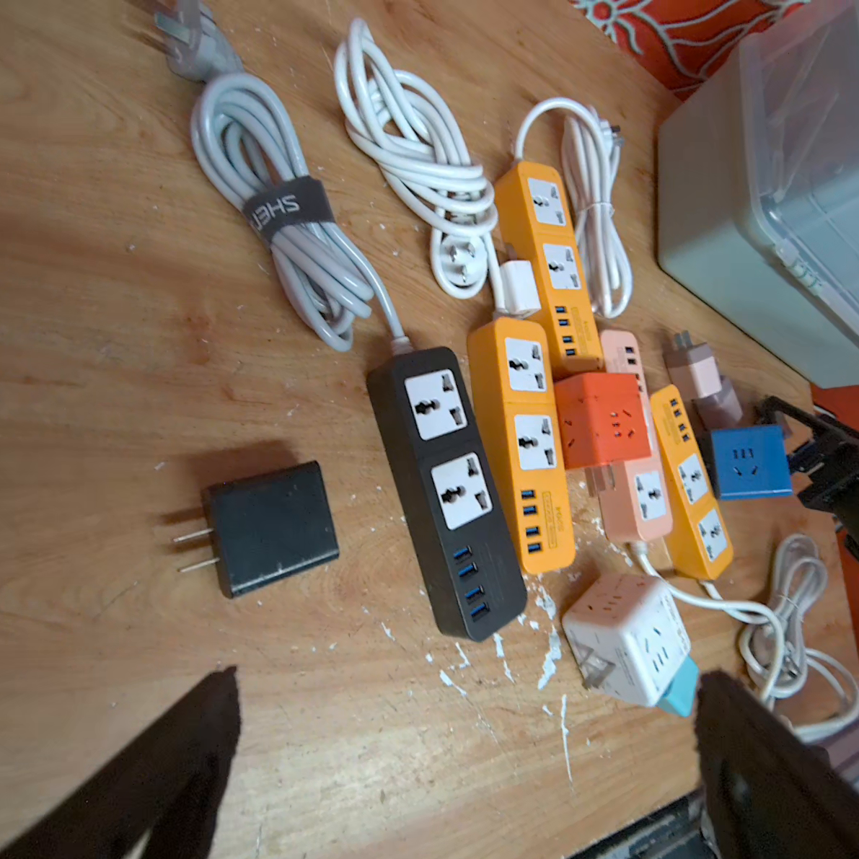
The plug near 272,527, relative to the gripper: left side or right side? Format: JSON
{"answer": "left"}
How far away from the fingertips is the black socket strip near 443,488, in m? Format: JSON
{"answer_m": 0.177}
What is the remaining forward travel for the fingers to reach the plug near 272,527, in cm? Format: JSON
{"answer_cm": 11.5}
